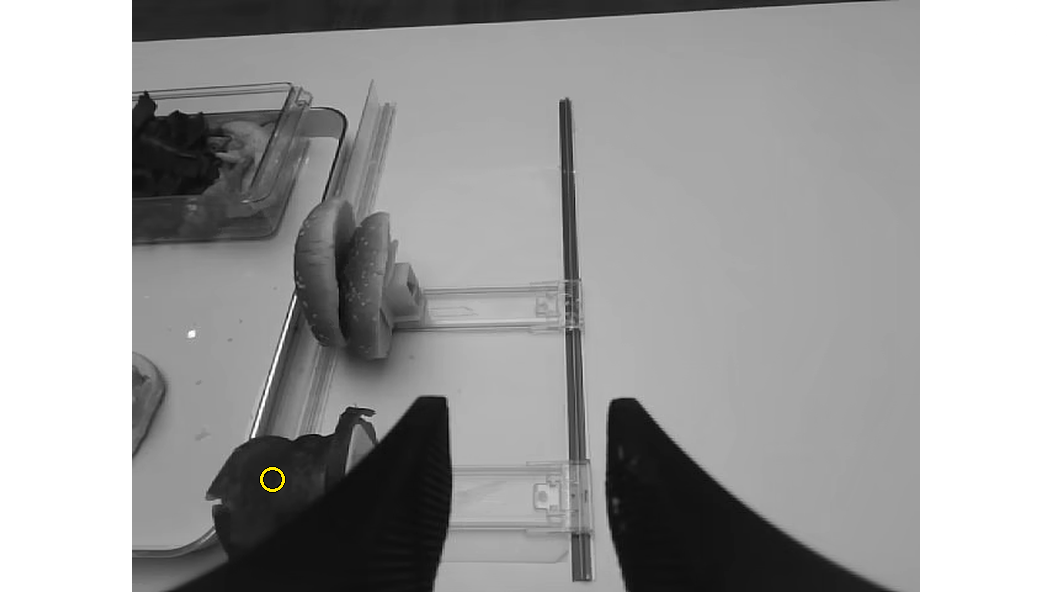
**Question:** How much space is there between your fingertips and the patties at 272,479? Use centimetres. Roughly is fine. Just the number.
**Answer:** 22

